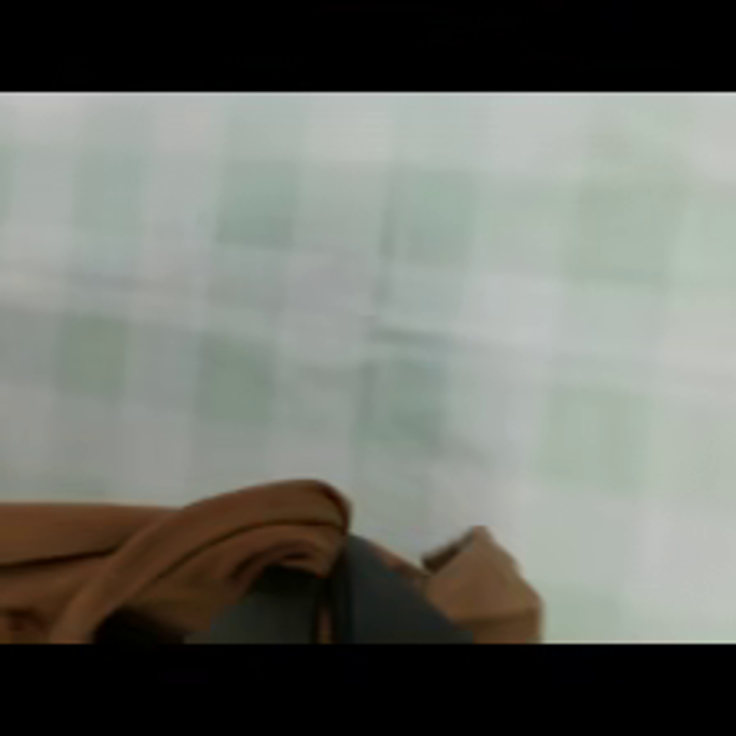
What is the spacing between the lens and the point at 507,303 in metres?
0.317

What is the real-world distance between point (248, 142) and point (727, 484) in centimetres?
25.3

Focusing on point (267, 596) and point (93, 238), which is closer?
point (267, 596)

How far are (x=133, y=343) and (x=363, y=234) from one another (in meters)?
0.124

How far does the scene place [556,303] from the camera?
0.311 meters

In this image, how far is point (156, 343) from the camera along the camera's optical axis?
0.366 m

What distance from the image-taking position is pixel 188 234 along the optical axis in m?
0.362

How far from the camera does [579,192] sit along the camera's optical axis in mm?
309

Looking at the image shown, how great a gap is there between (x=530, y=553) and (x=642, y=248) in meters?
0.132

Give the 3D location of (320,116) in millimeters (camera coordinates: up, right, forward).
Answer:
(133, 0, 342)

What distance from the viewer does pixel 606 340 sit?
30.5 cm

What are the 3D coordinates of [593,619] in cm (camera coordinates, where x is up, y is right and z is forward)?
(-8.5, 11.0, 30.4)

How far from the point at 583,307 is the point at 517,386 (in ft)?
0.135

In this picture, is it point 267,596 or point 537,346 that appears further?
point 537,346

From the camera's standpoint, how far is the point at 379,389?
1.099 ft

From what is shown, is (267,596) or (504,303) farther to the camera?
(504,303)

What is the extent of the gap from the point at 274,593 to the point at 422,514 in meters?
0.184

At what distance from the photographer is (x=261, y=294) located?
35.1cm

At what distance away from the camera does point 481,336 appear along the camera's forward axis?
0.320m

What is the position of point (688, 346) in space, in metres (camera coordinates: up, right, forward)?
(0.024, 0.144, 0.296)

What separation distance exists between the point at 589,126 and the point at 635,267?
0.200ft
